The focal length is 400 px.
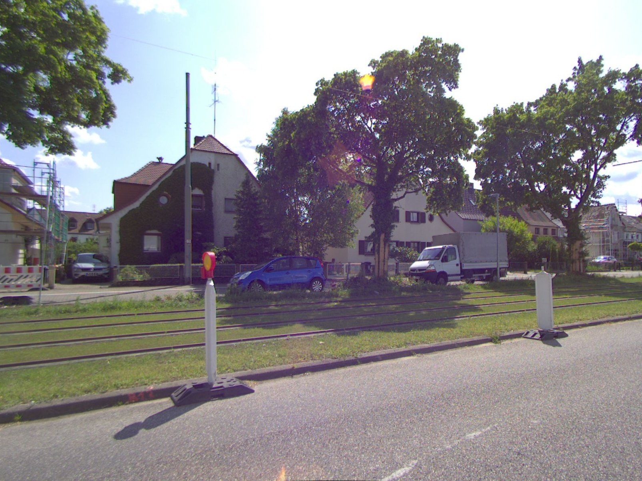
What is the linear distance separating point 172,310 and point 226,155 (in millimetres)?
19711

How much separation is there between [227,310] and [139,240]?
1769 cm

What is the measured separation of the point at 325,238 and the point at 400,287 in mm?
10363

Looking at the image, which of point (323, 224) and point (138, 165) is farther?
point (138, 165)

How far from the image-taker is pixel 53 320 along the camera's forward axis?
9.17m

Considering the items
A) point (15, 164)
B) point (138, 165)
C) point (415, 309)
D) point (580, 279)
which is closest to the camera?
point (415, 309)

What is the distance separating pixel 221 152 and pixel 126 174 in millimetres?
6561

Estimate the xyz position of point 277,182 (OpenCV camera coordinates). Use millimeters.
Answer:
(-2611, -3342, 23873)

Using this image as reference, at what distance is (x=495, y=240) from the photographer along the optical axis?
20336 mm

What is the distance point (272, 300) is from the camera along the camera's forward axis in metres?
12.7

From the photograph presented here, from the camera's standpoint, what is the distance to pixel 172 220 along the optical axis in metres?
26.7

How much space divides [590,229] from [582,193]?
43.1 m

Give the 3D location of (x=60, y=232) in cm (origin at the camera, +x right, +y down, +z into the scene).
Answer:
(-2024, -59, 3159)

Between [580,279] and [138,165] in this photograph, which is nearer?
[580,279]

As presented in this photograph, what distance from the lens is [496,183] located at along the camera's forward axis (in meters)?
24.8

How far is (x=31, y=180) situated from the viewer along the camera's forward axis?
75.7 feet

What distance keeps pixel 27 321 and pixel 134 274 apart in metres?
12.0

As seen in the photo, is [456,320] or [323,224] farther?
[323,224]

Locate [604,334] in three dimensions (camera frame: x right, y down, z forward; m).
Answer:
(5.37, 1.70, 7.26)

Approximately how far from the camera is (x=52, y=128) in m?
16.2

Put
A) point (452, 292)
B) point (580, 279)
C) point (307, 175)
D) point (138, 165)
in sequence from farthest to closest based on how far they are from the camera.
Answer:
point (138, 165)
point (580, 279)
point (307, 175)
point (452, 292)

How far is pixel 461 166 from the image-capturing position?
2030cm

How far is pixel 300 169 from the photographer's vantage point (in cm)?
2435
